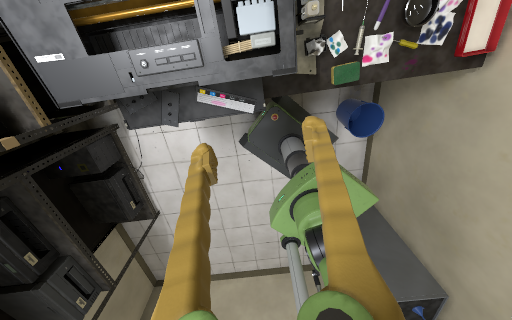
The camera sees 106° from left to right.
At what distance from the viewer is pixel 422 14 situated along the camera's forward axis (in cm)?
67.1

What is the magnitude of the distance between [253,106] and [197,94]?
0.686 ft

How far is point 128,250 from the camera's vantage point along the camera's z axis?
211.3 cm

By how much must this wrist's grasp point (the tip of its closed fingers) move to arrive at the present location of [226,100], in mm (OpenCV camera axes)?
(-111, -206, 551)

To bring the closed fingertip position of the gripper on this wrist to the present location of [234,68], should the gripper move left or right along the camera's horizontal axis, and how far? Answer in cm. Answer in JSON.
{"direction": "left", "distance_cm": 6.3}

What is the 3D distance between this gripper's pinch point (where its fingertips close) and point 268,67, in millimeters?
454

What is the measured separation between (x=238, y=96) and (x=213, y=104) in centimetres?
9.9

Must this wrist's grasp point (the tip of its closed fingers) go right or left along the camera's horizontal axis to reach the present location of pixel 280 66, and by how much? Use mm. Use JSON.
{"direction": "right", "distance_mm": 68}

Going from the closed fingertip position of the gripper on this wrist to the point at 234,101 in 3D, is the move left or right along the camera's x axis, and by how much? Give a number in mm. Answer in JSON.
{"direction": "left", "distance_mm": 82}

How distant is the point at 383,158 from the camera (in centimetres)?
147.0

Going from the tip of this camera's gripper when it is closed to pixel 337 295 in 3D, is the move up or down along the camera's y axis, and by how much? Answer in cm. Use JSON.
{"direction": "down", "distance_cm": 4.8}

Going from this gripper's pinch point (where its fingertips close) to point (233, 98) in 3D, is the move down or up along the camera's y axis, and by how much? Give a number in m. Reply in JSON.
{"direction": "up", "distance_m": 0.213}

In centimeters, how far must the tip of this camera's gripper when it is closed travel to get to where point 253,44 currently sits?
48.8

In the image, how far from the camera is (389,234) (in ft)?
4.664

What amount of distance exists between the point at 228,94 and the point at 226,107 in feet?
0.158

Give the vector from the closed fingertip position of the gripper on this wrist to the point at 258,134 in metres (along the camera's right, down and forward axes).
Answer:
(0.016, -0.165, 1.201)

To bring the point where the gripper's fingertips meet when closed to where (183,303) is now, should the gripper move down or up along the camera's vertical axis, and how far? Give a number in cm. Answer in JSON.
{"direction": "down", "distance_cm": 5.8}

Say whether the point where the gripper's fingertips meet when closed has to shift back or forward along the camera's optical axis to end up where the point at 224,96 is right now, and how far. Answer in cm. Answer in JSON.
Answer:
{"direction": "forward", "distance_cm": 54.4}

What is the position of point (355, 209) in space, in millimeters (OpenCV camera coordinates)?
(407, 202, 797)

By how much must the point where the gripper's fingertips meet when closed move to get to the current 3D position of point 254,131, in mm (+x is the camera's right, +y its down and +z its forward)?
(-12, -185, 1191)
